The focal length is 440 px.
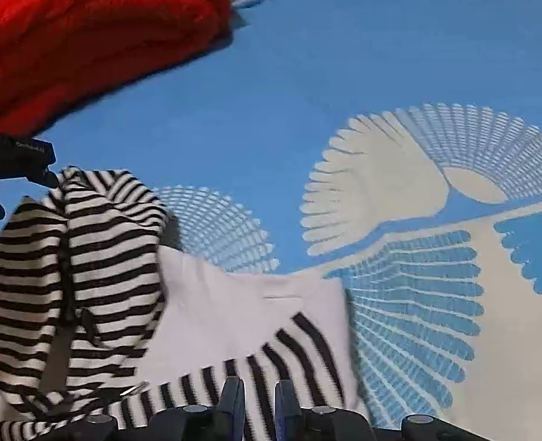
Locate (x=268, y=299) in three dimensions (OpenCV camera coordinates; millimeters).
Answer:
(-1, 57, 313)

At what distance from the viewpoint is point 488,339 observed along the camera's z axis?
251 mm

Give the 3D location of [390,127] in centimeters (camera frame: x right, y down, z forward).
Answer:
(11.5, -9.2, 41.0)

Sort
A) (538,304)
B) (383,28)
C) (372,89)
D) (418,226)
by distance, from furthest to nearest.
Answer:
(383,28) > (372,89) > (418,226) > (538,304)

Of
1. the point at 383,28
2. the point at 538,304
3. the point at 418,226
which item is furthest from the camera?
the point at 383,28

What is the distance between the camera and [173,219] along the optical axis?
415 mm

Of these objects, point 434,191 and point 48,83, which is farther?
point 48,83

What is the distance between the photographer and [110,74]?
0.639m

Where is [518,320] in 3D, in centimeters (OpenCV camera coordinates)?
(16.5, 6.1, 25.2)

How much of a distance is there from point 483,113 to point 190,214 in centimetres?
30.2

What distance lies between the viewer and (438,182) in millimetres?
348

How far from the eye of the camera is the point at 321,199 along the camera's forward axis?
1.222ft

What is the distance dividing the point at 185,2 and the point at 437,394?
1.908 ft

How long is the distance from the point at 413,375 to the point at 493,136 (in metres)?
0.240

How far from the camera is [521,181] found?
32.5 centimetres

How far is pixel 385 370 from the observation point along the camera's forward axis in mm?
259

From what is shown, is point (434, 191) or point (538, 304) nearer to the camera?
point (538, 304)

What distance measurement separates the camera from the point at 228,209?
399 millimetres

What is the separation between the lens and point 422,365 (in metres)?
0.254

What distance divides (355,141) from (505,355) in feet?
0.792

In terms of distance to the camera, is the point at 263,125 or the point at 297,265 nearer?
the point at 297,265

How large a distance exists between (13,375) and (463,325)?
33.7cm

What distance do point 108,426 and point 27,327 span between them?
29.3cm
